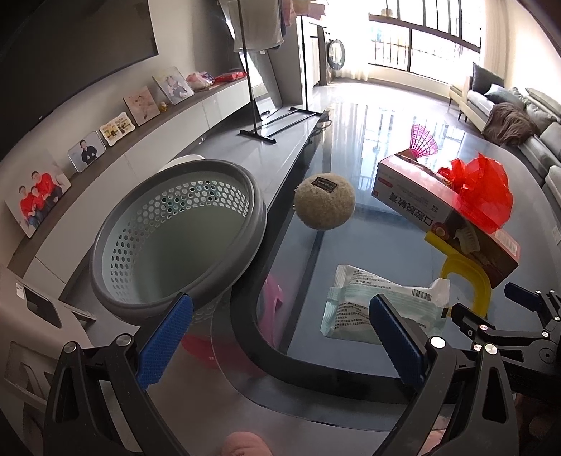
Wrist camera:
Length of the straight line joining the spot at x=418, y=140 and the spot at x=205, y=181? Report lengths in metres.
roughly 0.385m
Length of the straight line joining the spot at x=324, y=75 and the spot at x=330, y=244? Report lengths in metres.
roughly 2.820m
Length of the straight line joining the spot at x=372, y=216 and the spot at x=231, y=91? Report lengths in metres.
roughly 1.300m
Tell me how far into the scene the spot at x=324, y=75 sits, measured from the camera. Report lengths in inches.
The camera is 87.7in from the spot at x=324, y=75.
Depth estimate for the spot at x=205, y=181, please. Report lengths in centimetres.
About 34.9cm from the camera.
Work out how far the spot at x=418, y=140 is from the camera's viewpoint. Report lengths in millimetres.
Estimated at 318mm.
